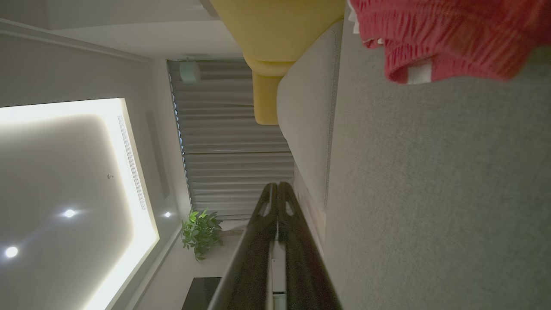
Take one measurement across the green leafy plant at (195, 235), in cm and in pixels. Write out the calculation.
Physical size ≈ 62.7 cm
Endpoints: (181, 236), (218, 234)
Size in the image = √((218 − 181)² + (236 − 234)²) = 37 px
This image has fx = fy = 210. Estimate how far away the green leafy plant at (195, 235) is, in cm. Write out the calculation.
Distance from the camera = focal length × physical size / size in the image = 210 × 62.7 / 37 = 355.9 cm
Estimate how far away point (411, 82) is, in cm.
16.1
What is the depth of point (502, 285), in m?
0.107
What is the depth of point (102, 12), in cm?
147.2
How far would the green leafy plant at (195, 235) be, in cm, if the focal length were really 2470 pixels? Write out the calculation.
Distance from the camera = focal length × physical size / size in the image = 2470 × 62.7 / 37 = 4185.6 cm
